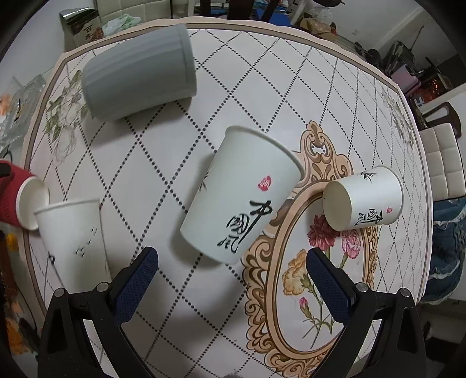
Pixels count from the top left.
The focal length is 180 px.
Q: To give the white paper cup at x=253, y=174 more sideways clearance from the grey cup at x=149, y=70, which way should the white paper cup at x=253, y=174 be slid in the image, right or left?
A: right
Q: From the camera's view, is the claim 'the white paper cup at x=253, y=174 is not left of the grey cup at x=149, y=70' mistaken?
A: no
